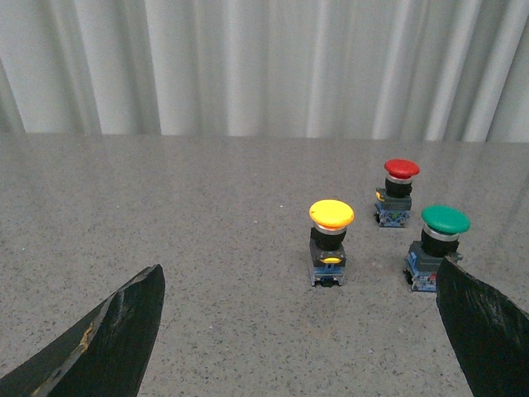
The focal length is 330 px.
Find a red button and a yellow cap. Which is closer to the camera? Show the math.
Red button: at (401, 169), depth ≈ 36.4 cm
Yellow cap: at (333, 214), depth ≈ 28.2 cm
Depths: 28.2 < 36.4
Closer: yellow cap
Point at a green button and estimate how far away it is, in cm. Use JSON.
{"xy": [445, 219], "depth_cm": 27.0}
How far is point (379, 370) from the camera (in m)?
0.234
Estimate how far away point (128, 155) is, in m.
0.608
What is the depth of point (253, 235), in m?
0.382
